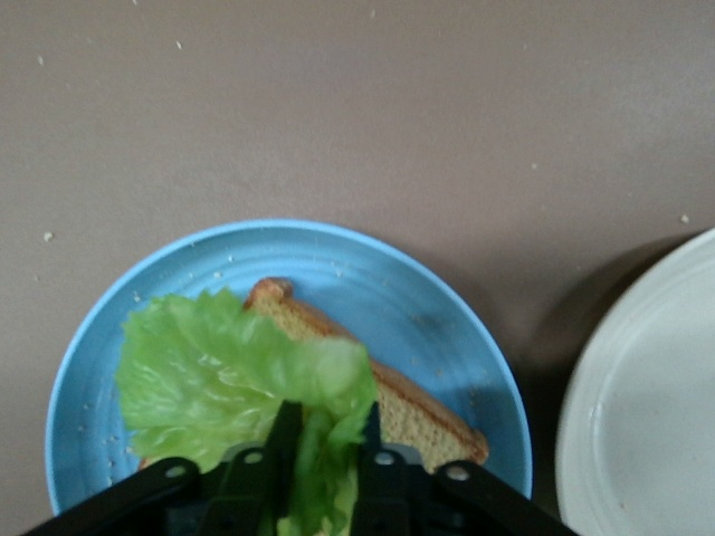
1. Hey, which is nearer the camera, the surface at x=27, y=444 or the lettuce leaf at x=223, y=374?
From the camera's viewpoint, the closer of the surface at x=27, y=444 and the lettuce leaf at x=223, y=374 is the lettuce leaf at x=223, y=374.
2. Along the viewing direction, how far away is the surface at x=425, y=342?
The camera sees the surface at x=425, y=342 at a depth of 18.3 cm.
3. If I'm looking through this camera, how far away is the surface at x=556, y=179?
The distance from the camera to the surface at x=556, y=179 is 18.4 cm.
